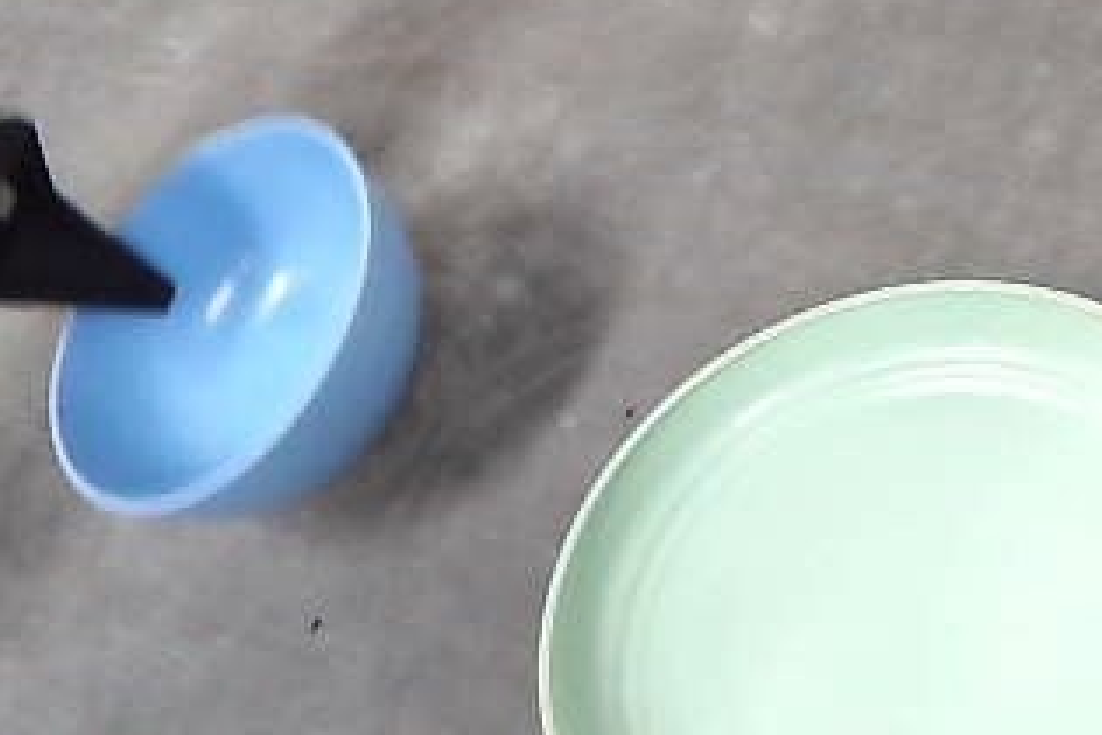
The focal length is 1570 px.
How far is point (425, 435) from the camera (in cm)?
52.5
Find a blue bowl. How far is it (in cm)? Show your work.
Pixel: (215, 404)
Opposite edges: (83, 492), (382, 193)
Span in pixels = √((382 − 83)² + (492 − 193)²) = 423 px
Physical span ≈ 13.2 cm
Distance = focal length × physical span ÷ span in pixels = 1570 × 13.2 ÷ 423 = 49.0 cm
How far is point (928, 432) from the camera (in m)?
0.445
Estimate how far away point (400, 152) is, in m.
0.609
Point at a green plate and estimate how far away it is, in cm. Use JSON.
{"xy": [932, 610], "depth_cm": 41.8}
